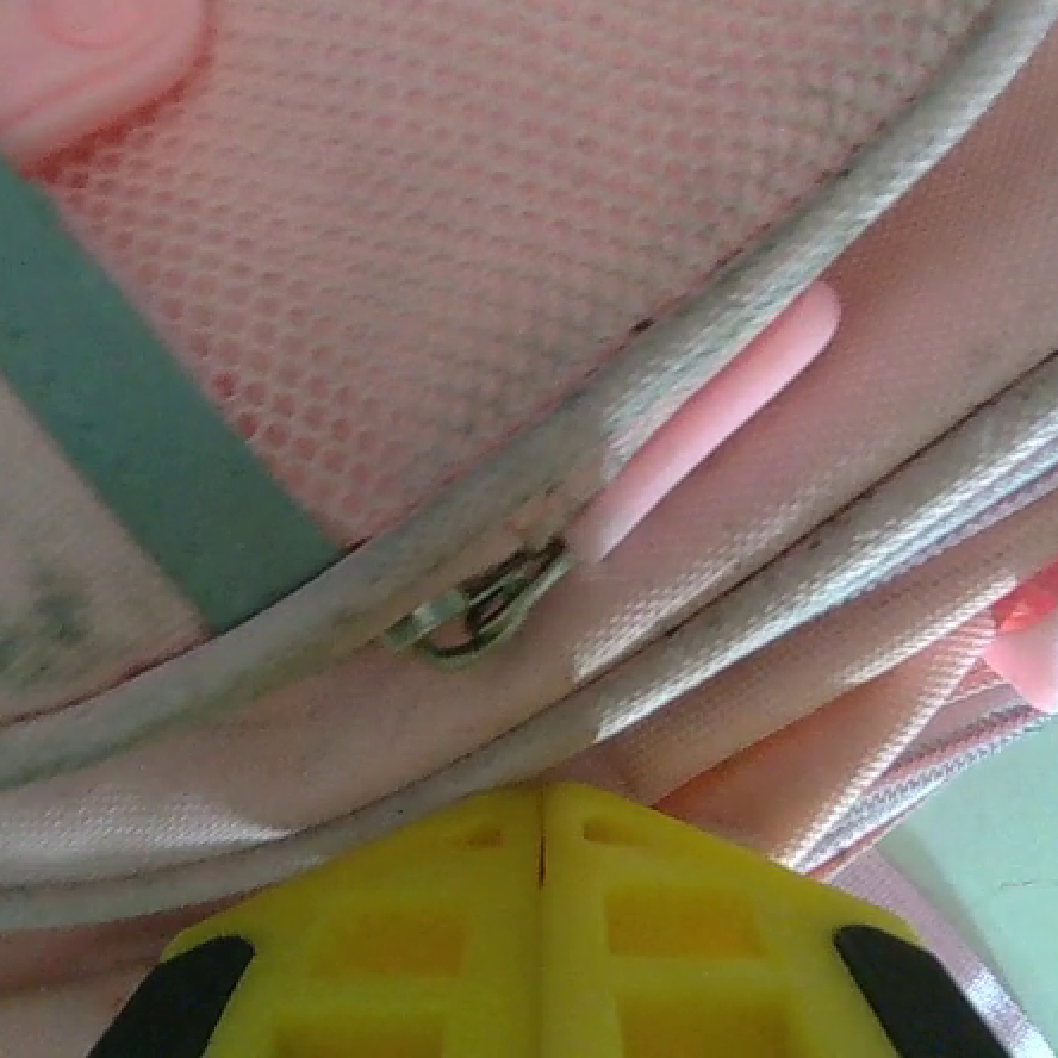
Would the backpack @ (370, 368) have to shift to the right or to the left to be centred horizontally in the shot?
right
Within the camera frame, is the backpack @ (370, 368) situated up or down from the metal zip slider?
up
